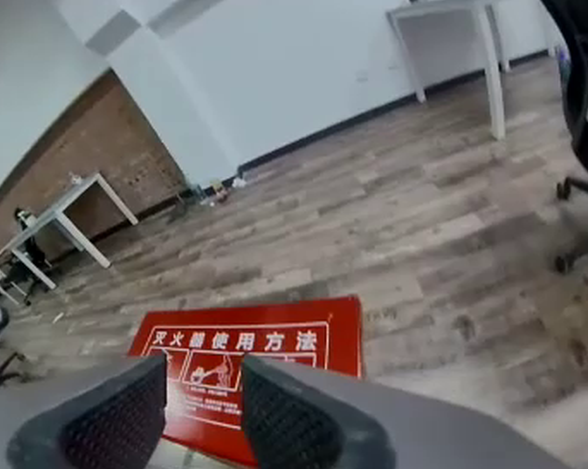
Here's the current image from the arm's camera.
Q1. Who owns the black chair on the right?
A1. Can't tell from the photo.

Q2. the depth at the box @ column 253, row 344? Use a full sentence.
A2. In camera coordinates, the box @ column 253, row 344 has a depth of 31 cm.

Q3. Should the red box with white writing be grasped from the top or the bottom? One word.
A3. Top

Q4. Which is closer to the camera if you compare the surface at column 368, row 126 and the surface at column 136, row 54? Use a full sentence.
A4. Between the surface at column 368, row 126 and the surface at column 136, row 54, the lens is nearest to the surface at column 136, row 54.

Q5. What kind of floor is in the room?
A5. The floor has grey-brown wood-look planks.

